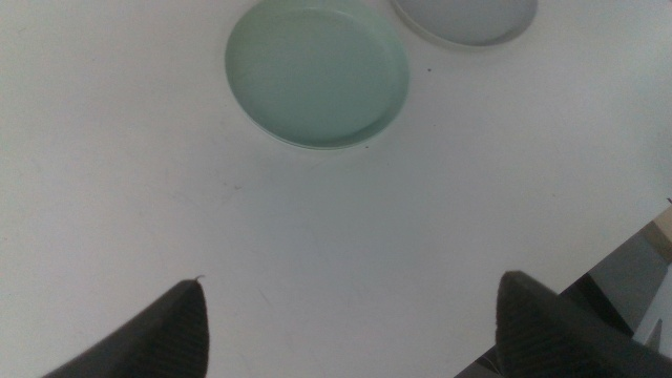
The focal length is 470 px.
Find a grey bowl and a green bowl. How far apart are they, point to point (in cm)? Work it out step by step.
Grey bowl: at (467, 16), depth: about 54.5 cm
Green bowl: at (315, 70), depth: about 48.6 cm
Gap in the image plane: about 18.7 cm
Depth gap = 54.5 - 48.6 = 5.9 cm
Straight-line distance = sqrt(gap in the image plane^2 + depth gap^2) = sqrt(18.7^2 + 5.9^2) = 19.6 cm
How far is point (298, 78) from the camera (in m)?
0.479
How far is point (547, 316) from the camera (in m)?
0.092
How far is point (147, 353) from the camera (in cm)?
8.6
